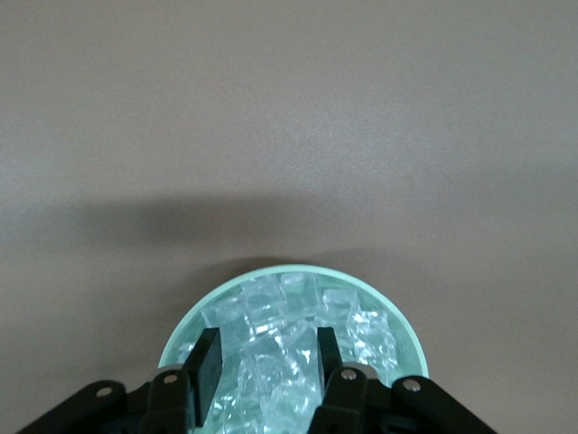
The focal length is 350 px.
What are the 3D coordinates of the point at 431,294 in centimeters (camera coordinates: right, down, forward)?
(9.0, 4.9, 22.3)

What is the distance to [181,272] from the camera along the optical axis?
0.709 ft

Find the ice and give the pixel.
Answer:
(290, 302)

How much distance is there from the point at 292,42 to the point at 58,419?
0.20m

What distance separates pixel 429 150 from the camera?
0.705ft

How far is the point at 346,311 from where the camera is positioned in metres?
0.17

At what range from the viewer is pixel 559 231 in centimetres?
22.3

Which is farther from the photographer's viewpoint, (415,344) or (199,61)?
(199,61)

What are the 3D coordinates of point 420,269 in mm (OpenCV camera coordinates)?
(82, 33, 222)

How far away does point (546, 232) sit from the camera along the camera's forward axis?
0.22m

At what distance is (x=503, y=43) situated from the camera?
8.30 inches

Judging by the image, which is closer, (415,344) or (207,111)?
(415,344)

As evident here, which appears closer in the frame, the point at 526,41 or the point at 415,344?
the point at 415,344

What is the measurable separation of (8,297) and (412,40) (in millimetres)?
292

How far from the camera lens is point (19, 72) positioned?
0.660ft

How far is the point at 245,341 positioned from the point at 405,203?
12.5 centimetres

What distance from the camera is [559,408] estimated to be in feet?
0.77

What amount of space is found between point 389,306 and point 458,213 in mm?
93
